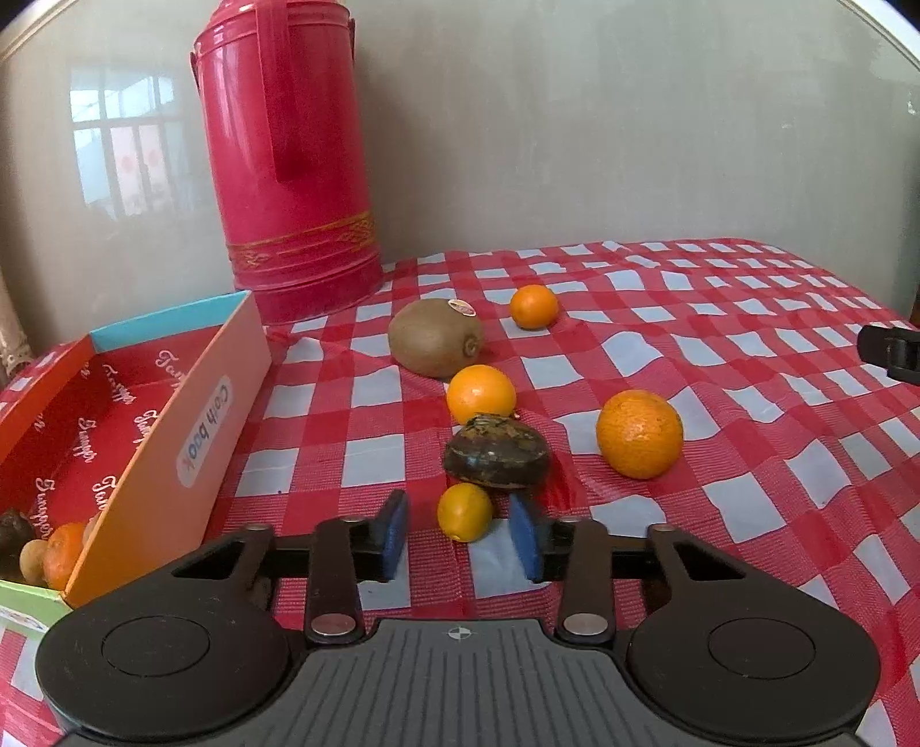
Please determine how far apart the kiwi @ (436, 341) and the shallow box @ (126, 424) are. [m] Leave out the unit.
0.239
Along the viewing direction, how far away is the tall red thermos flask @ (273, 66)? [m] Leave out the unit.
0.222
From this vantage point, how far off is the kiwi @ (436, 341)? [m] Leave out the unit.
0.246
Compare the depth of the shallow box @ (126, 424) and the orange @ (640, 431). Which is farther?
shallow box
